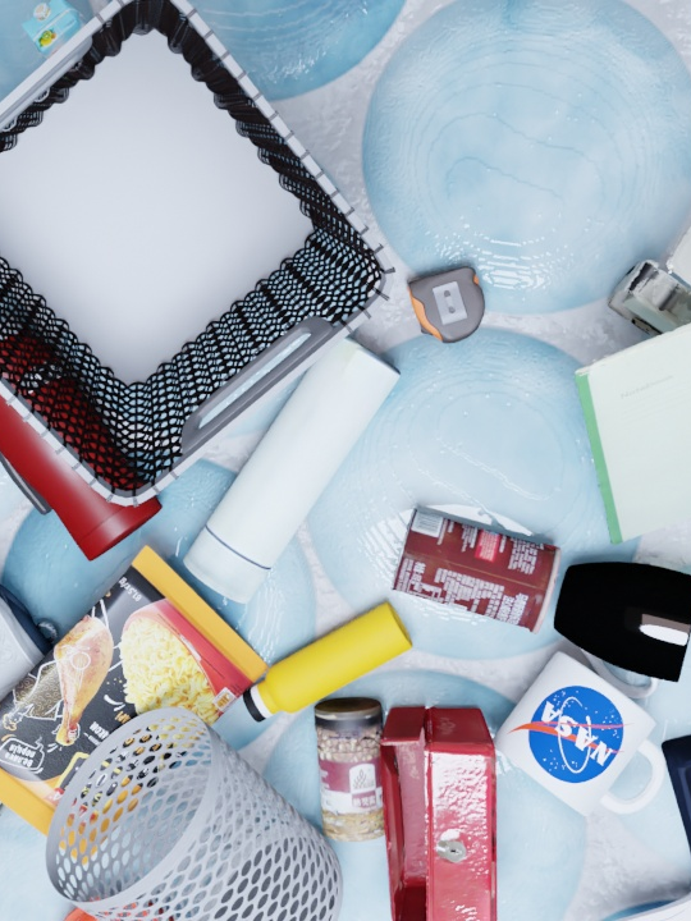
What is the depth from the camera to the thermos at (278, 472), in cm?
95.4
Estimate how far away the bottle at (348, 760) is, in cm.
95.9
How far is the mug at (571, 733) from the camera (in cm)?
90.7
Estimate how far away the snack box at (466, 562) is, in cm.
93.4
